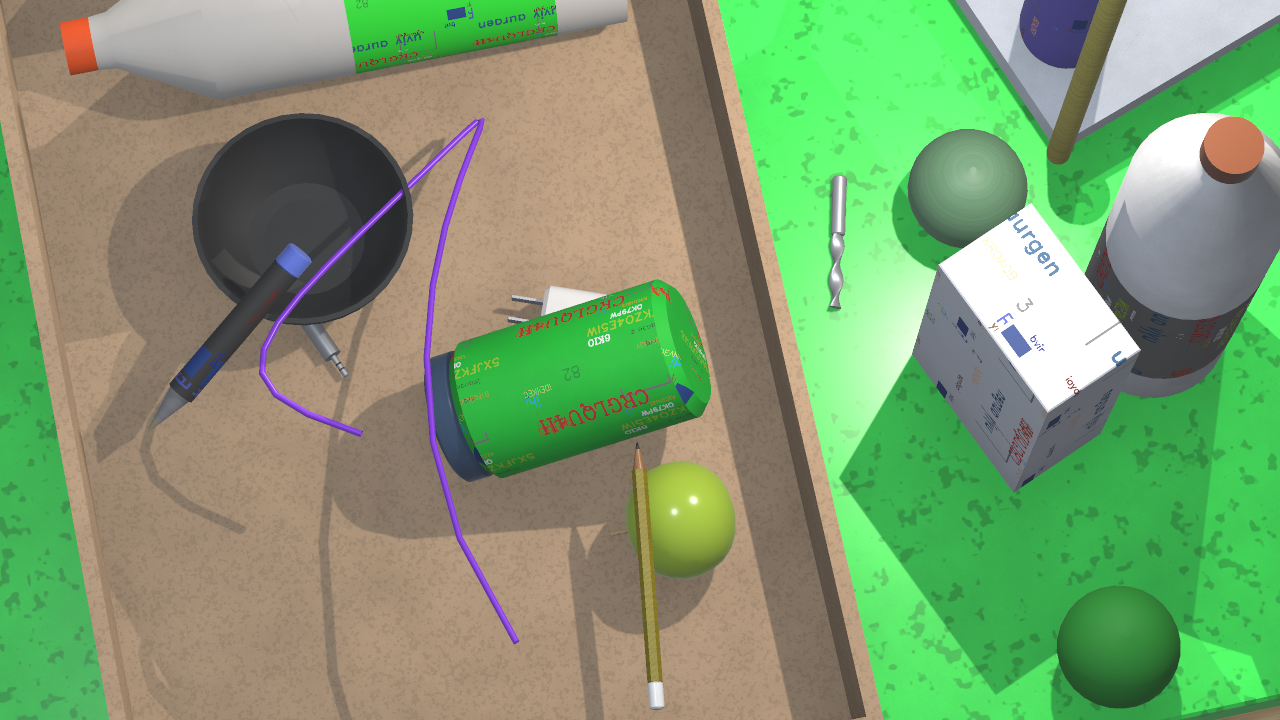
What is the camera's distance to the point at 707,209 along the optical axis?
2.447 metres

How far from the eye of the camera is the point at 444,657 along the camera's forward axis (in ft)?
7.787

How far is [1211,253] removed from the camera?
2.190 meters

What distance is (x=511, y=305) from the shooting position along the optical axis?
242.9 cm

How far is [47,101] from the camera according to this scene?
245.6cm

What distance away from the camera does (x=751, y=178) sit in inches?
93.57

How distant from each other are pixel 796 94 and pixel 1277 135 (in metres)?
0.275

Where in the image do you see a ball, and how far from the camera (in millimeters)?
(1118, 647), 2319 millimeters

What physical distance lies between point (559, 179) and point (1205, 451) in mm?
393

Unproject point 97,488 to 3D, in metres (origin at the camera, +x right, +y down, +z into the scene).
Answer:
(-0.299, 0.071, 2.395)

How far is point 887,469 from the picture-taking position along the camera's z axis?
241.1 cm

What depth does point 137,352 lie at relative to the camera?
2.417 m

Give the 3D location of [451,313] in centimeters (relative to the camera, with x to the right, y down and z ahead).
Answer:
(-10.5, -2.6, 242.7)

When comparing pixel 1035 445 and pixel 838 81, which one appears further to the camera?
pixel 838 81

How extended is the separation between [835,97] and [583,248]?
0.170 metres

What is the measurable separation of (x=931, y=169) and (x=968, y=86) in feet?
0.310
